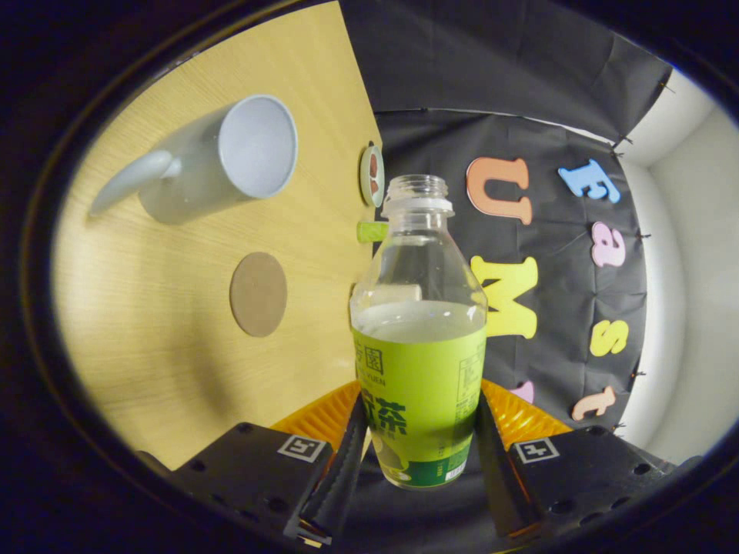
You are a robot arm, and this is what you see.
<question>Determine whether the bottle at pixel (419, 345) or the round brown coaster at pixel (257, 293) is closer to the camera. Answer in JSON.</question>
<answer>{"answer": "bottle"}</answer>
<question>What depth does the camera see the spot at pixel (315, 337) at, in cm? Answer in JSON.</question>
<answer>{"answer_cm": 47.7}</answer>
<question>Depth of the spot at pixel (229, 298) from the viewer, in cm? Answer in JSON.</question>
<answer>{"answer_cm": 26.3}</answer>
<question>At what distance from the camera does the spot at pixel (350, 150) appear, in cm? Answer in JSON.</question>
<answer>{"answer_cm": 61.7}</answer>
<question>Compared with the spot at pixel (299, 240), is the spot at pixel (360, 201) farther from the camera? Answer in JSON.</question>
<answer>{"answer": true}</answer>
